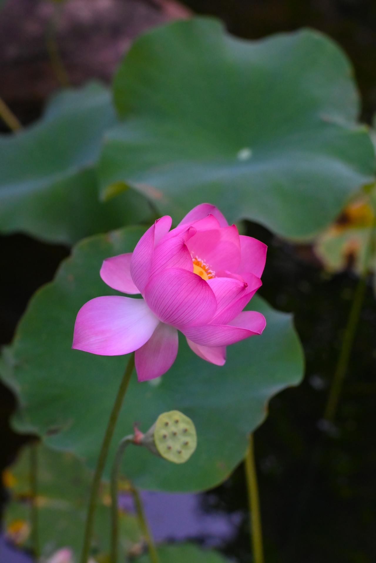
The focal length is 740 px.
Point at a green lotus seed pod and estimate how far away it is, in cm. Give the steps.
Pixel: (174, 436)
Opposite edges: (169, 411), (181, 463)
Size in the image = √((181 - 169)² + (463 - 411)²) = 53 px
Actual size ≈ 4.7 cm
Depth = focal length × actual size / size in the image = 740 × 4.7 / 53 = 65.6 cm
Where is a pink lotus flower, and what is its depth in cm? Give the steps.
Pixel: (177, 294)
Opposite edges: (77, 348), (263, 244)
Size in the image = √((263 - 77)² + (348 - 244)²) = 213 px
Actual size ≈ 18.2 cm
Depth = focal length × actual size / size in the image = 740 × 18.2 / 213 = 63.2 cm
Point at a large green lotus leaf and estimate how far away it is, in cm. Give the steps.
Pixel: (185, 387)
Opposite edges: (14, 344), (264, 414)
Size in the image = √((264 - 14)² + (414 - 344)²) = 260 px
Actual size ≈ 31.4 cm
Depth = focal length × actual size / size in the image = 740 × 31.4 / 260 = 89.4 cm
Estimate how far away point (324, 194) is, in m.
1.068
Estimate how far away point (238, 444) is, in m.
0.869
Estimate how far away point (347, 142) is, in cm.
113.7
